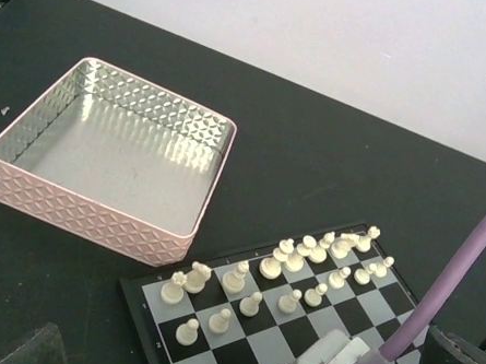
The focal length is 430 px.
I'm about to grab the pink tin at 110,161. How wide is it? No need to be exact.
7 inches or so.
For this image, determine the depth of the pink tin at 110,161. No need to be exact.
Maybe 16 inches.
